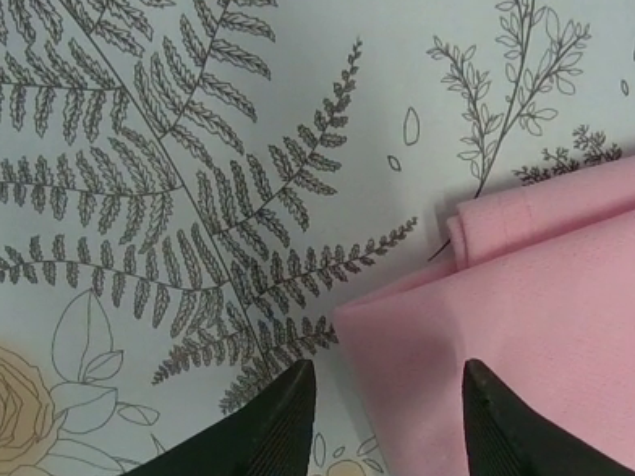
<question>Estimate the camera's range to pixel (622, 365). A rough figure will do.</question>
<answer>The distance from the camera to pixel (622, 365) is 152 millimetres.</answer>
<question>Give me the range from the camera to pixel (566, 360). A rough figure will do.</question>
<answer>The camera depth at pixel (566, 360) is 151 millimetres.</answer>
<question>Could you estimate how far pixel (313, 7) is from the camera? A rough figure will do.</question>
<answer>Seen from the camera, pixel (313, 7) lies at a depth of 142 millimetres.</answer>
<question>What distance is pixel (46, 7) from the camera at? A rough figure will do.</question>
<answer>Pixel (46, 7) is at a depth of 140 millimetres.</answer>
